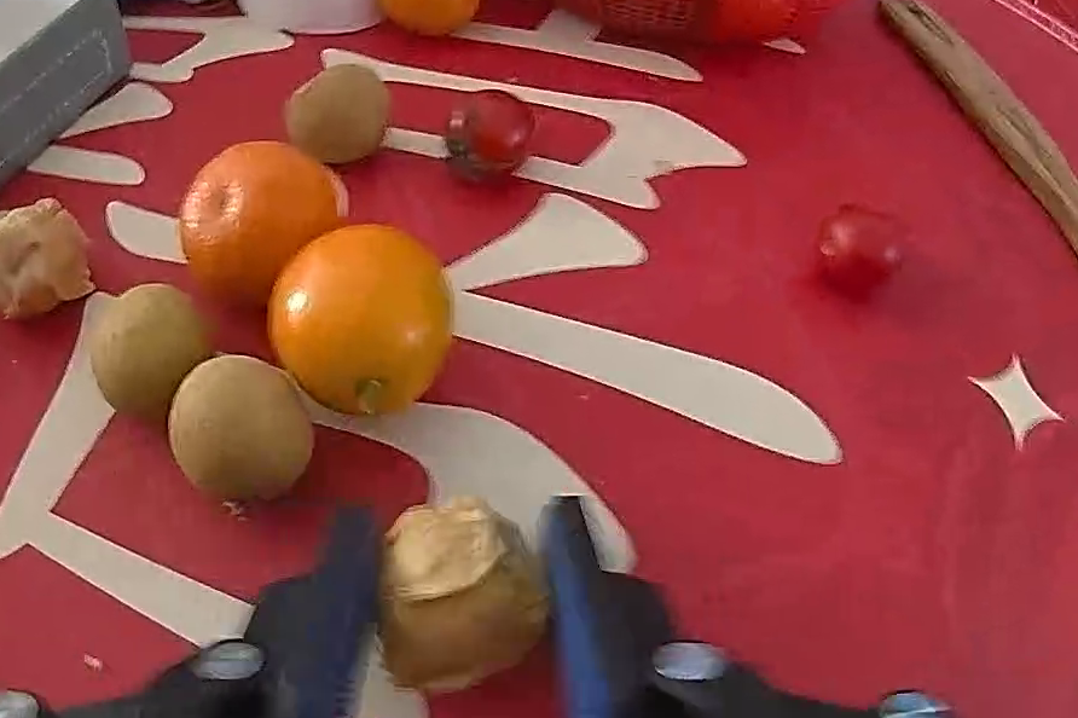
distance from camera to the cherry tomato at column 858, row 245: 15.3 cm
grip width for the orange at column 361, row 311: 3.2 cm
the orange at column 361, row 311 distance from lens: 12.5 cm
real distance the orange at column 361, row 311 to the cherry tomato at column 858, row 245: 11.2 cm
